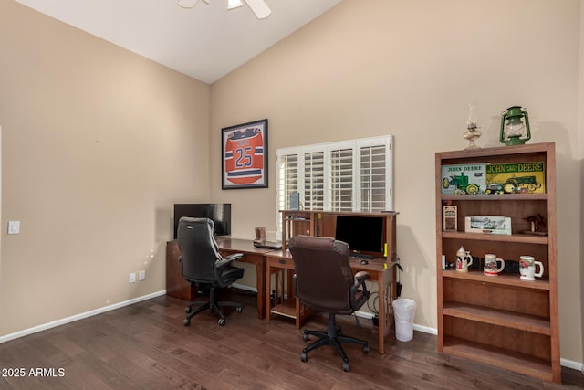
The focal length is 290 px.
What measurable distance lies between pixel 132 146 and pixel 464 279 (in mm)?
4163

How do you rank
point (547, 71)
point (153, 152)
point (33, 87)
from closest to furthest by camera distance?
1. point (547, 71)
2. point (33, 87)
3. point (153, 152)

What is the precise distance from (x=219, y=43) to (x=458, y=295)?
161 inches

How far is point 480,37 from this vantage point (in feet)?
8.87

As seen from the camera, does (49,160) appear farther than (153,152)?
No

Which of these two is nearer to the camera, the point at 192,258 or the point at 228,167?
the point at 192,258

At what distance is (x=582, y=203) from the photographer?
7.44 feet

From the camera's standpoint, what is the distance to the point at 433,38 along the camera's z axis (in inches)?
115

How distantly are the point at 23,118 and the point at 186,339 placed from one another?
8.95 feet

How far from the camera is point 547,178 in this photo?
2229 millimetres

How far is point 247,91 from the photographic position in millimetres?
4336

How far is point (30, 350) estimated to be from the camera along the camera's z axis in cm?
260

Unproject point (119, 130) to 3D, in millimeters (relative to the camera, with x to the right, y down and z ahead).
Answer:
(-2189, -825, 3629)

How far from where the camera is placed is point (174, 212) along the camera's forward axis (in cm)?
401

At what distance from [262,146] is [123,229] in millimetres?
2140

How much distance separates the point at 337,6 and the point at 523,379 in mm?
4139

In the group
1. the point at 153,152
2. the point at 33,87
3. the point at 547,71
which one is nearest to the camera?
the point at 547,71

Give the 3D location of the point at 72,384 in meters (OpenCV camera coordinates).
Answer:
(-1.64, 1.42, 2.13)

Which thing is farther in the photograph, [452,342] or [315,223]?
[315,223]

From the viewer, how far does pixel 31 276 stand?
114 inches

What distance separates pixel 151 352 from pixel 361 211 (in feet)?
8.17

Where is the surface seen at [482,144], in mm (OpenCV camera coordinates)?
(1796, -474, 2691)

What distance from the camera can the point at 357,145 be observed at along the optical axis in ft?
10.9
